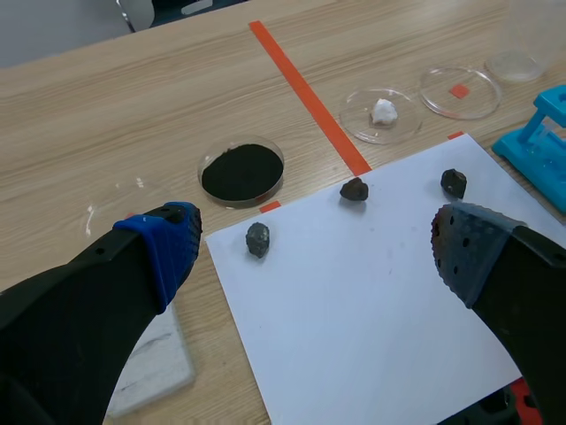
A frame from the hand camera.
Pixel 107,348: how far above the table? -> 0.195 m
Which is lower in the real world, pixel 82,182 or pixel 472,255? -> pixel 82,182
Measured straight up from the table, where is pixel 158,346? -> 0.016 m
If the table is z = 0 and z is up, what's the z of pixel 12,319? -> 0.223 m
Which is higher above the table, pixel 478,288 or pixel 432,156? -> pixel 478,288
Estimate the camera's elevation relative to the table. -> 0.277 m
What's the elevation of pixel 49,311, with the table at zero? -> 0.217 m
